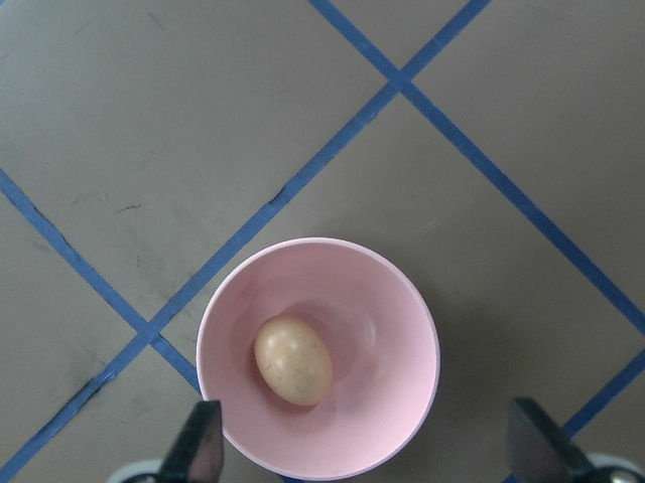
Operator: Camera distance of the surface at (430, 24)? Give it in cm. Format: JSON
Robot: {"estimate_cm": 30.8}
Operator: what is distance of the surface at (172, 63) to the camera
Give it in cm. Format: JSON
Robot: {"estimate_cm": 31.7}
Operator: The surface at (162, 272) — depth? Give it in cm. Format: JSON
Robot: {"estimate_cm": 32.0}
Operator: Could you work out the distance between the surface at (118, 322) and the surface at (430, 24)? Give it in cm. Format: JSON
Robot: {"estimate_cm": 29.2}
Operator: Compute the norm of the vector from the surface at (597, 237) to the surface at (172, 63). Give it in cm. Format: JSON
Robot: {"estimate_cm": 30.6}
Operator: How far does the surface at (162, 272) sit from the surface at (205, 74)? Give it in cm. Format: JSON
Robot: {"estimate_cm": 13.8}
